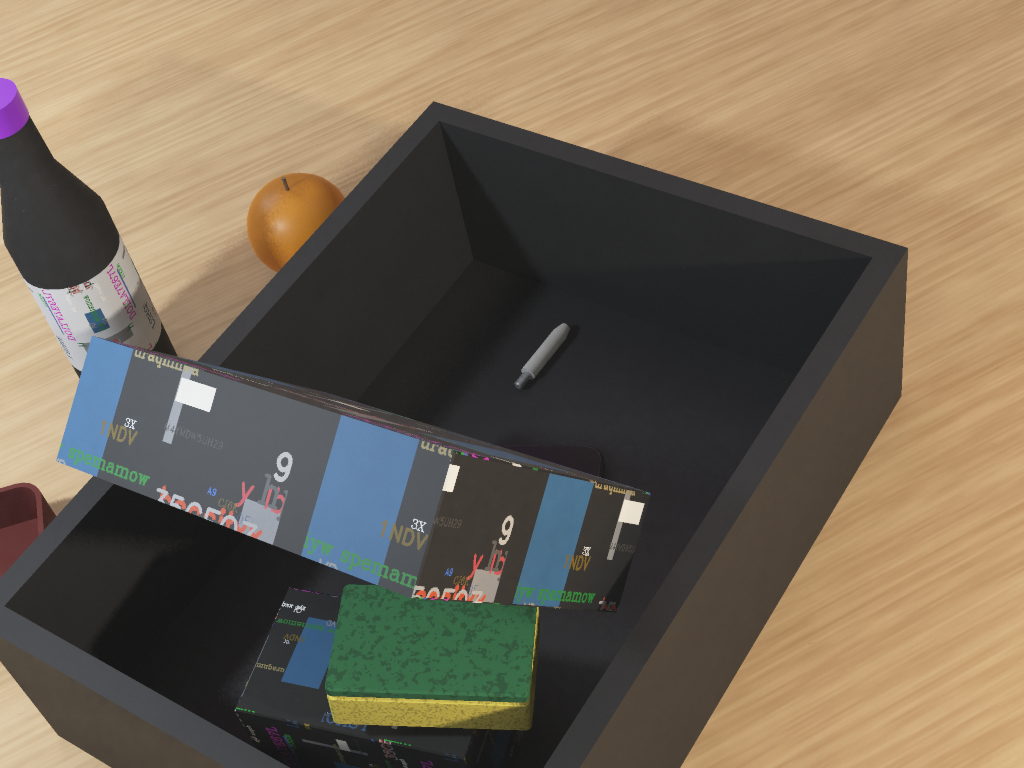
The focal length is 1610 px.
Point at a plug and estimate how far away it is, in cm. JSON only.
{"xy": [543, 355], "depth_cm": 95.9}
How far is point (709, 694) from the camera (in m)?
0.79
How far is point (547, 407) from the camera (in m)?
0.94
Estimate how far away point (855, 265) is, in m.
0.83
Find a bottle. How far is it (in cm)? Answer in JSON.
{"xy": [68, 245], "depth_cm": 88.9}
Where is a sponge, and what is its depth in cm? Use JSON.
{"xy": [432, 662], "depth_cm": 71.5}
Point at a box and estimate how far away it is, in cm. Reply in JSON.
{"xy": [353, 483], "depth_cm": 62.3}
